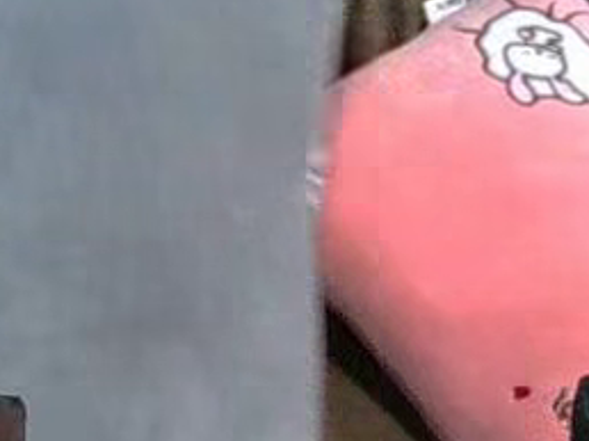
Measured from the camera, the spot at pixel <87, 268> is 0.351 metres away.
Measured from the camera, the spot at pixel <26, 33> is 0.335 metres away.
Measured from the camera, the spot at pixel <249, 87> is 0.371 metres away.
